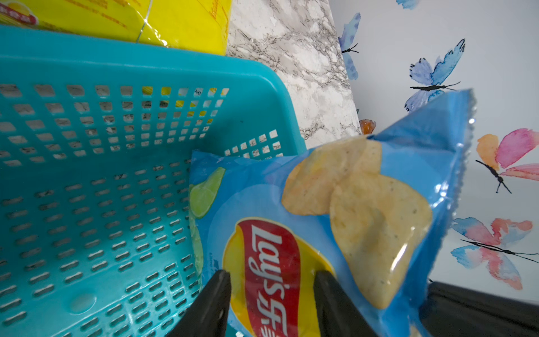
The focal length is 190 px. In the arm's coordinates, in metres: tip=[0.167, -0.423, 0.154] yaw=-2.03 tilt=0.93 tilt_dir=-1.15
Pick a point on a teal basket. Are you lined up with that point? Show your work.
Teal basket: at (98, 138)
Spot straight below the gripper: (272, 278)
Gap right in the image ≈ -0.078 m
Gap up in the image ≈ 0.080 m
Image right, in the arm's axes = (cos(yaw), sin(yaw)) = (cos(-2.03), sin(-2.03)) = (-0.443, -0.896)
Image up, in the arm's axes = (-sin(yaw), cos(yaw)) = (0.896, -0.443)
Move = gap right * image right + gap up * image up = -0.078 * (-0.443, -0.896) + 0.080 * (0.896, -0.443) = (0.106, 0.034) m
Goal = tip + move = (0.167, -0.423) + (0.106, 0.034) = (0.273, -0.389) m
Length of the move = sqrt(0.106^2 + 0.034^2) = 0.111 m
Lined up (within 0.02 m)? 0.111 >= 0.02, so no
